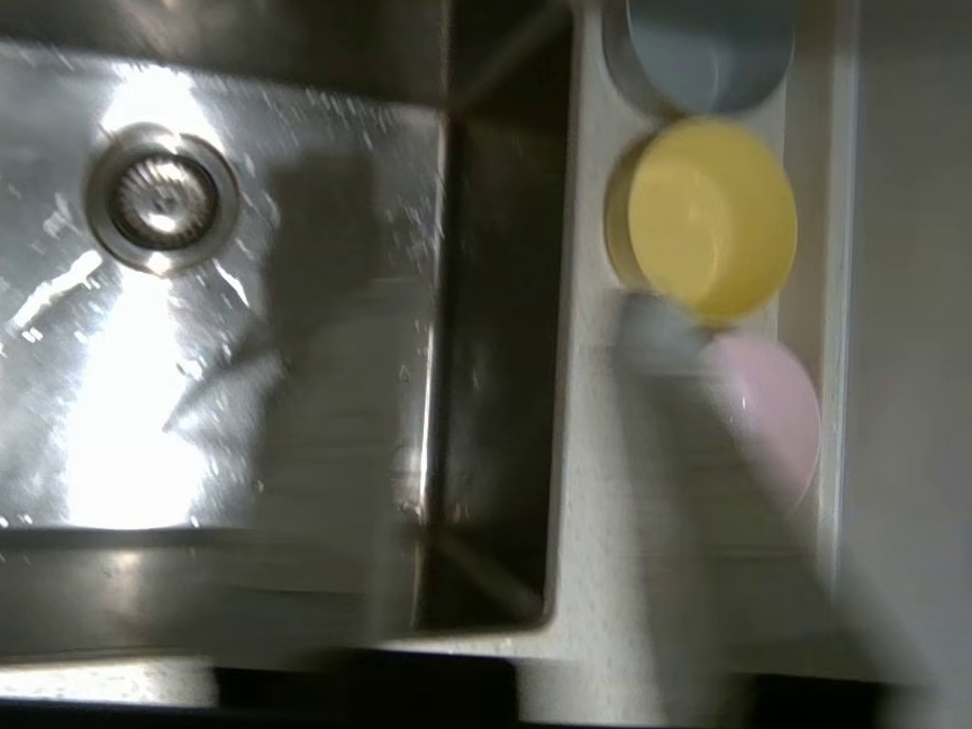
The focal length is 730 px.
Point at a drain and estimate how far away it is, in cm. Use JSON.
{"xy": [160, 203], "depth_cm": 60.1}
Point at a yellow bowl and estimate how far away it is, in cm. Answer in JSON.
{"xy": [699, 196], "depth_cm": 48.7}
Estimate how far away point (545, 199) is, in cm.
50.4
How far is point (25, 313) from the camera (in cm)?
56.5
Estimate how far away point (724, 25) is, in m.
0.50
